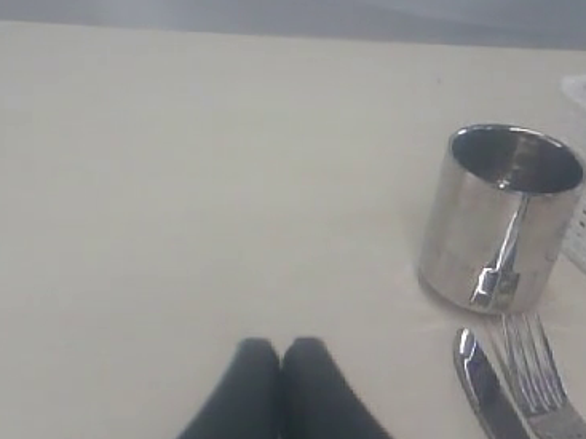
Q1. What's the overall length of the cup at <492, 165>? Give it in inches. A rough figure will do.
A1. 4 inches.

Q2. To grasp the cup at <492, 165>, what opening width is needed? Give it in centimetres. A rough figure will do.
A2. 6 centimetres.

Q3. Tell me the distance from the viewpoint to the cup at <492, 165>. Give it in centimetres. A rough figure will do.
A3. 42 centimetres.

